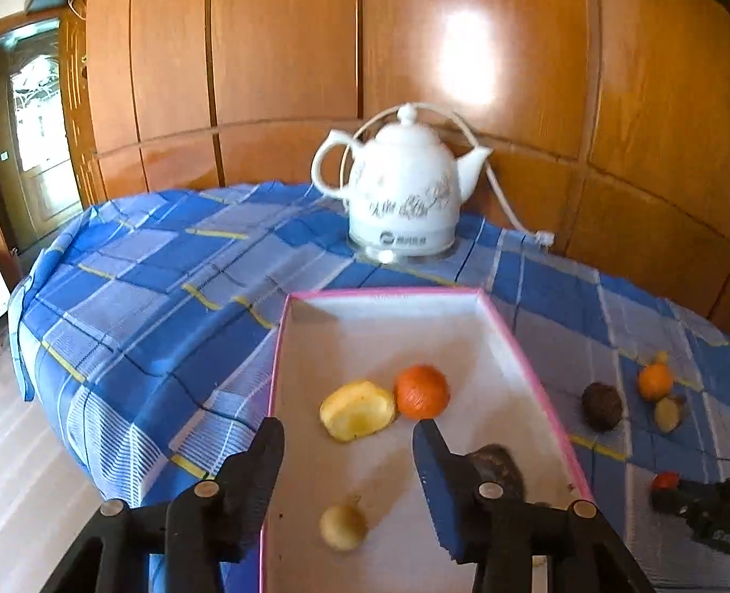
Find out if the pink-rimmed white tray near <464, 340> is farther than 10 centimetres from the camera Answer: Yep
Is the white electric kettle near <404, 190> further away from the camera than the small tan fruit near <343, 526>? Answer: Yep
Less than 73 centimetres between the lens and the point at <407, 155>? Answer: Yep
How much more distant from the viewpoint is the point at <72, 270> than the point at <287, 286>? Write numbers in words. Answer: Eight centimetres
